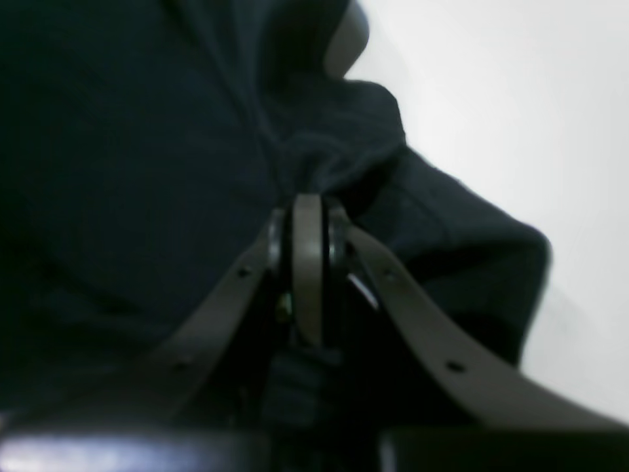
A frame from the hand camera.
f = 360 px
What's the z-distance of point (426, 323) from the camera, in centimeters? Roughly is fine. 7 centimeters
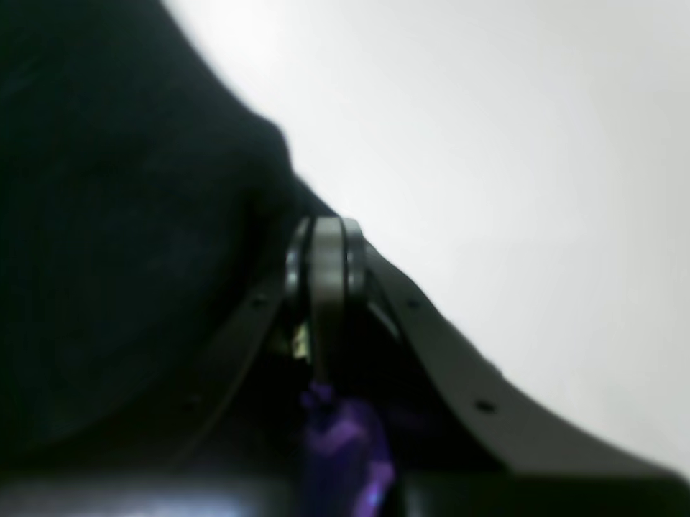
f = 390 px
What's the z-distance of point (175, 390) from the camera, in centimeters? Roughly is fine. 6 centimeters
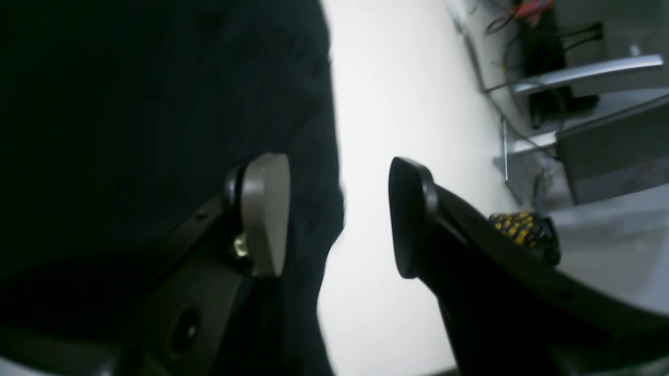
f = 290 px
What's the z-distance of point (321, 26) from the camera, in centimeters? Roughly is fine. 29 centimeters
